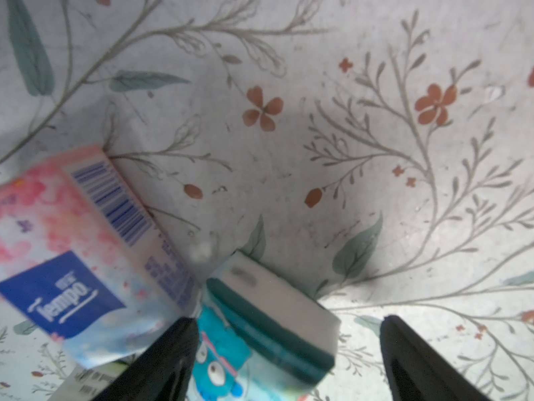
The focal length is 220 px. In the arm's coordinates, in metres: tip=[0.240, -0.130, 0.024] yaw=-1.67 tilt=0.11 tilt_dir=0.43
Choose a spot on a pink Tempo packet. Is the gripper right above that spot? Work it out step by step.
Pink Tempo packet: pixel (69, 248)
Where the gripper would land: (285, 327)
Error right in the image ~ -0.068 m
Error up in the image ~ 0.044 m
Image right, in the arm's axes = (cos(yaw), sin(yaw)) = (cos(-1.67), sin(-1.67)) = (-0.099, -0.995)
Image up, in the arm's axes = (-sin(yaw), cos(yaw)) = (0.995, -0.099)
Move = error right * image right + error up * image up = -0.068 * (-0.099, -0.995) + 0.044 * (0.995, -0.099) = (0.051, 0.063) m
Goal = tip + move = (0.240, -0.130) + (0.051, 0.063) = (0.291, -0.067) m
Distance to move = sqrt(0.051**2 + 0.063**2) = 0.081 m
Lined up (within 0.02 m)? 0.081 >= 0.02, so no
